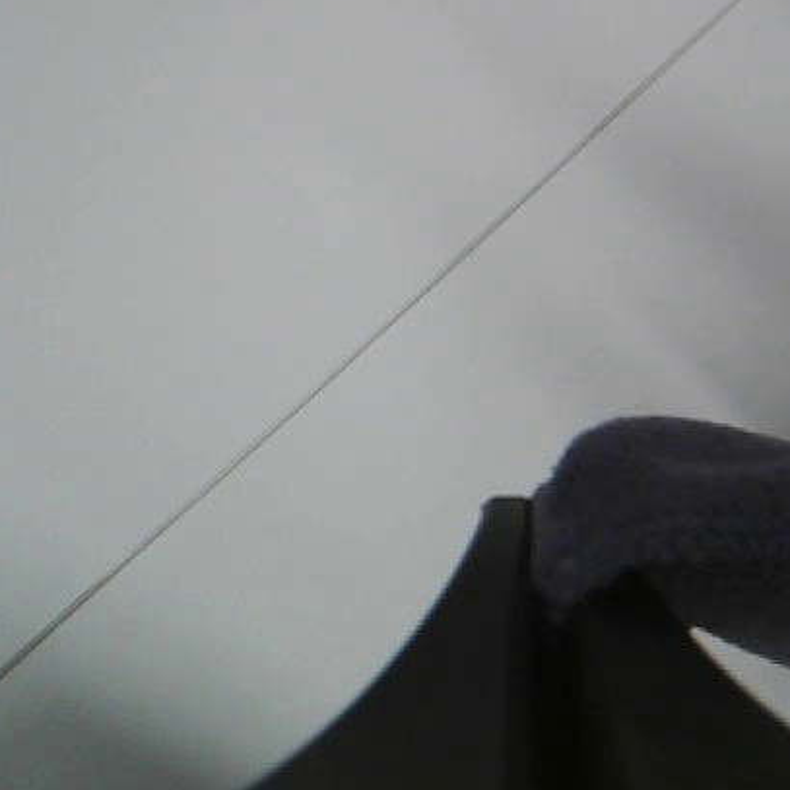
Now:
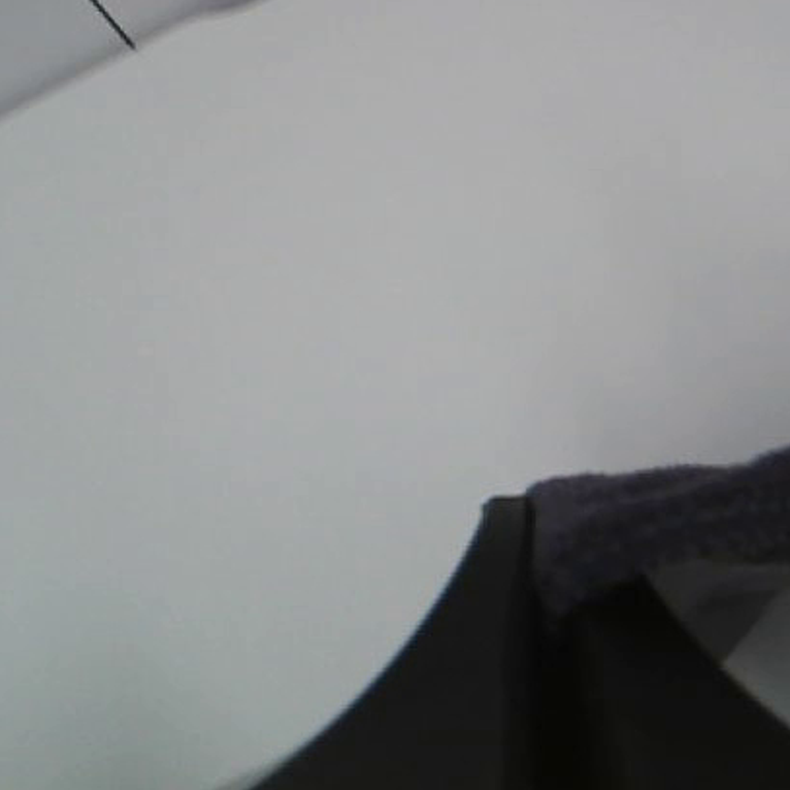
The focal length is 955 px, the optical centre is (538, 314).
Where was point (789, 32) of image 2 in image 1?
out of view
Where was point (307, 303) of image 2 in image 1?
[37, 190]
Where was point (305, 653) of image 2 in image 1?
[111, 473]
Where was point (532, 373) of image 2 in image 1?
[247, 204]
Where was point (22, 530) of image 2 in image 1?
out of view
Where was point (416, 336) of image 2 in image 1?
[142, 197]
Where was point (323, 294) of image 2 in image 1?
[49, 178]
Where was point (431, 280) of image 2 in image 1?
[144, 144]
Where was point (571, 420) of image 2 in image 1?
[286, 235]
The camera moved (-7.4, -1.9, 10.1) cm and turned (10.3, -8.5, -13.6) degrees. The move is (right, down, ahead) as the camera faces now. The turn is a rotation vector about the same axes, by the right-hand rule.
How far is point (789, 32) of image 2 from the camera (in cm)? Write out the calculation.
Match in image 1: out of view, so can't triangulate
Depth by eye ~ 55.1 cm
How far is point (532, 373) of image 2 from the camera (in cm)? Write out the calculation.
Match in image 1: (247, 204)
Lens distortion: small
Without the rotation = (247, 204) rotated by (-10.3, 8.5, 13.6) degrees = (410, 329)
Parallax in x = 410 - 532 = -122 px
Pixels from centre = 410 - 538 = -128 px
Depth = (focal length * move right - pixels from centre * move ahead) / parallax = (955 * (-7.4) - (-128) * 10.1) / (-122) = (-7067 - (-1292.8)) / (-122) = -5774.2 / (-122) = 47.3 cm
